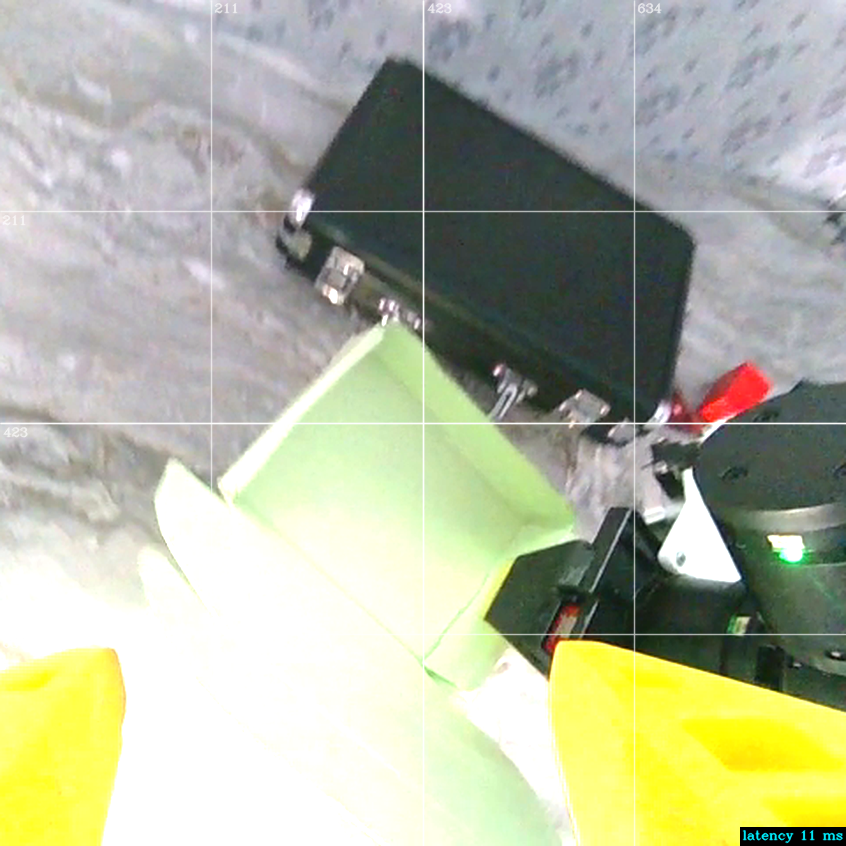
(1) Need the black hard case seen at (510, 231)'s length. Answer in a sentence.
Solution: Tip to tip, the black hard case seen at (510, 231) measures about 29.2 centimeters.
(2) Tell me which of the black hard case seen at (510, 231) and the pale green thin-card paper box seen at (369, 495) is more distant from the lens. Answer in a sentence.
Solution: Between the black hard case seen at (510, 231) and the pale green thin-card paper box seen at (369, 495), the greater distance from the camera belongs to the black hard case.
